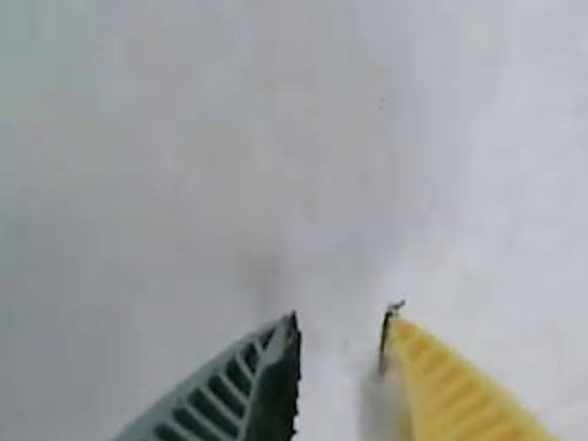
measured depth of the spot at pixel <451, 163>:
14 cm.
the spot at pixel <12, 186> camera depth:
14 cm.
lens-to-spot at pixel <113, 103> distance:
14 cm.
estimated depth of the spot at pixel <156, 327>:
14 cm.
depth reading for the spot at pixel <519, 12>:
13 cm.
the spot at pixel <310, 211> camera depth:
14 cm.
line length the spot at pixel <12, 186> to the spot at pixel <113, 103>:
2 cm.
